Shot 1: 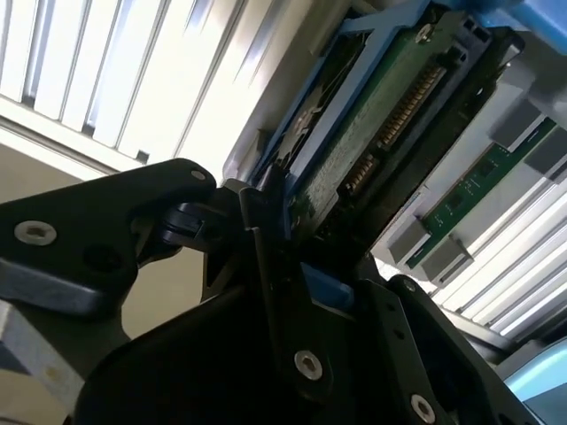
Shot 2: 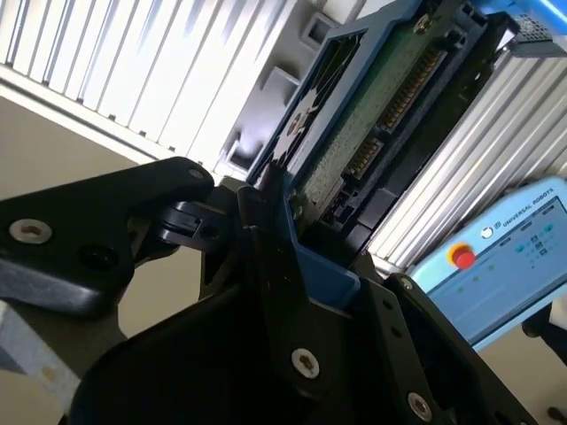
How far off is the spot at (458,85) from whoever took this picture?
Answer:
Its depth is about 3.9 inches.
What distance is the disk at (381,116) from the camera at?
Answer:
Depth: 4.2 inches.
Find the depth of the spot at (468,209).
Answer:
Its depth is about 20.6 inches.
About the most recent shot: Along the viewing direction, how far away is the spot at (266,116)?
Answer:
Around 17.3 inches.
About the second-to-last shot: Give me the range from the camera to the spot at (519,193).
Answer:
That's 10.4 inches.
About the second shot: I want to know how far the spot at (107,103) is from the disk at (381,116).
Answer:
About 16.5 inches apart.
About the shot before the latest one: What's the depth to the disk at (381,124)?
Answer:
The disk at (381,124) sits about 3.9 inches away.
